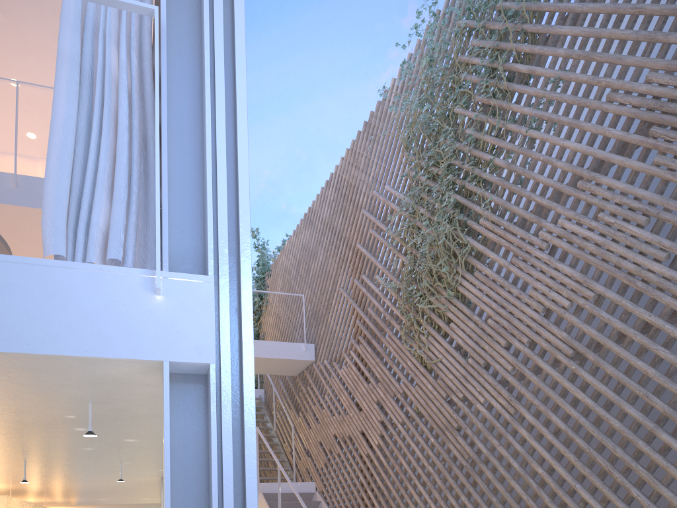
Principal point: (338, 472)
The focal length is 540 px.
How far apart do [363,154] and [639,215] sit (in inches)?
116

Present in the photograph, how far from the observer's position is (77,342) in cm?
91

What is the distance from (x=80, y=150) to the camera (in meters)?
1.07

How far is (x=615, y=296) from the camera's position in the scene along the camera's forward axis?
2177mm

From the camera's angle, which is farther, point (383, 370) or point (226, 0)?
point (383, 370)

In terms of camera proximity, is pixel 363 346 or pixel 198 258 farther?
pixel 363 346

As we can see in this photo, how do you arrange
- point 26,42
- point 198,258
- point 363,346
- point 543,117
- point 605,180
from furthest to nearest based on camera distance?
point 363,346 → point 26,42 → point 543,117 → point 605,180 → point 198,258

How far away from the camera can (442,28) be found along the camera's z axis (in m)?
3.45

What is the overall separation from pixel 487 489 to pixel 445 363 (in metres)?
0.82

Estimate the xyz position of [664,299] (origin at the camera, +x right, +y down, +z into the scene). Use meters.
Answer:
(1.19, -0.63, 1.99)

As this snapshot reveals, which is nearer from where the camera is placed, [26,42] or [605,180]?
[605,180]

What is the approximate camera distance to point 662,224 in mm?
2071

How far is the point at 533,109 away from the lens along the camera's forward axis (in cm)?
259

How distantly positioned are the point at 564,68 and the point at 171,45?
7.29ft

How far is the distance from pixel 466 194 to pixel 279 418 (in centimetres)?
335

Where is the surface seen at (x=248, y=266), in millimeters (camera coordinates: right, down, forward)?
(-168, -386, 1017)

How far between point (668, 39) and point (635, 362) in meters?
1.16

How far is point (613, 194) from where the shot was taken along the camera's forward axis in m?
2.19

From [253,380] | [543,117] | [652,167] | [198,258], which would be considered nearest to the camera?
[253,380]

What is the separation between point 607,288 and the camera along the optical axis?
2.28 meters

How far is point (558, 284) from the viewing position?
2446mm

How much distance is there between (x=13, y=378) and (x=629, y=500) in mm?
2143

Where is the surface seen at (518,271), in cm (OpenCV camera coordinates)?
(88, -99, 267)
